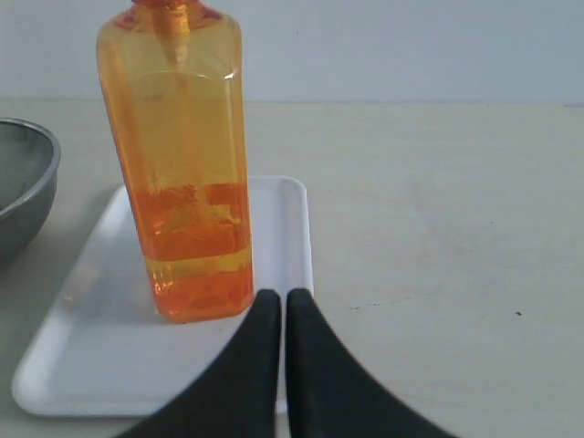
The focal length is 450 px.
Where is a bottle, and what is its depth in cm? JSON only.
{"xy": [169, 54], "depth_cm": 23.1}
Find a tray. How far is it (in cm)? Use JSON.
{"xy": [104, 356], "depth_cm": 31.3}
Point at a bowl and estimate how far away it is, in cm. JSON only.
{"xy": [29, 148], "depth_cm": 44.0}
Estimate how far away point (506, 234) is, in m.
0.419
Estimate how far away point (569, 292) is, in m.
0.360
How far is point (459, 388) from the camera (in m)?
0.292
